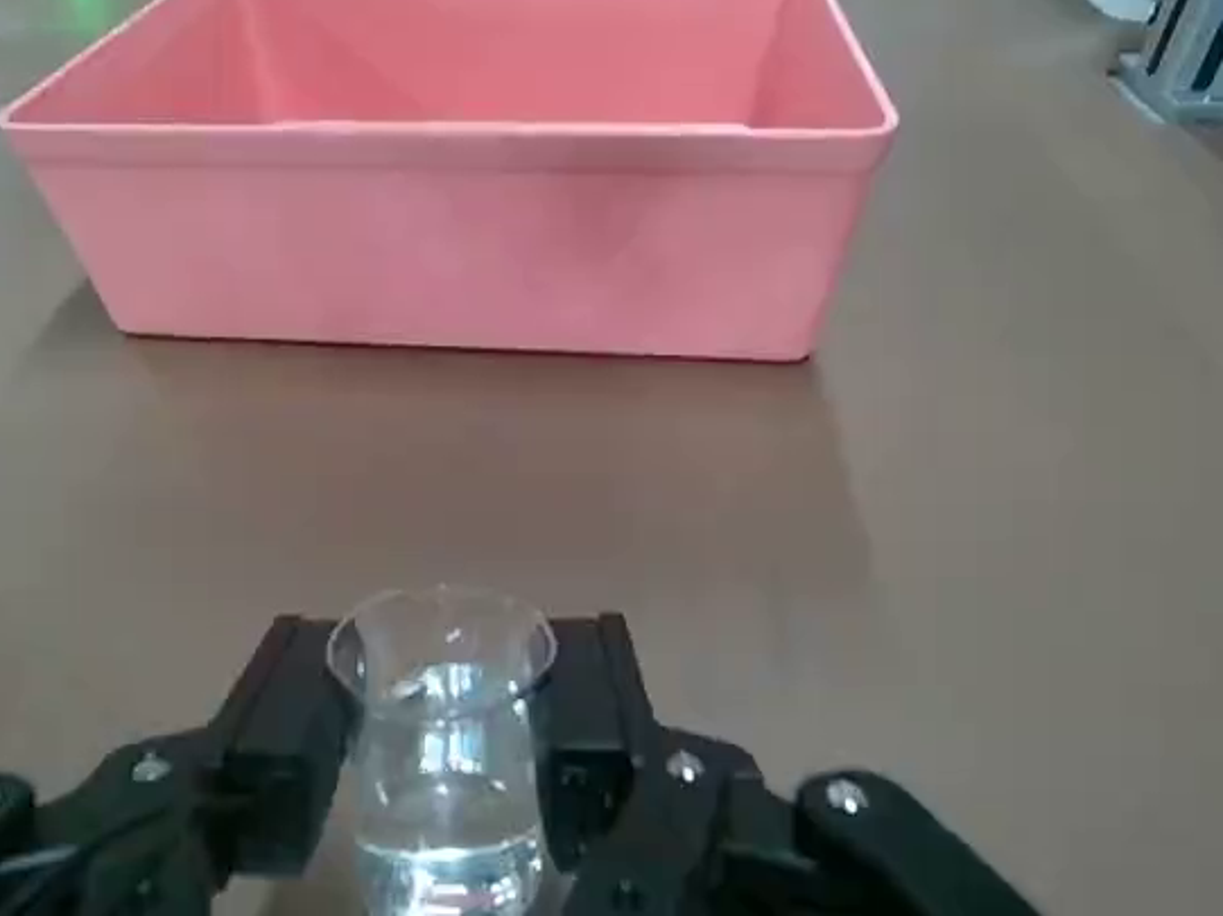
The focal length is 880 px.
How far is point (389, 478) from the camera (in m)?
0.312
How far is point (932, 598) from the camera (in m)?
0.264
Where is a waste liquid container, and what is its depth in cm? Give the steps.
Pixel: (450, 148)
Endpoints: (16, 150), (885, 150)
Size in pixels = 885 - 16 = 869 px
Actual size ≈ 30.4 cm
Distance from the camera = focal length * actual size / size in pixels = 880 * 30.4 / 869 = 30.8 cm
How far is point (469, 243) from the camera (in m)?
0.325
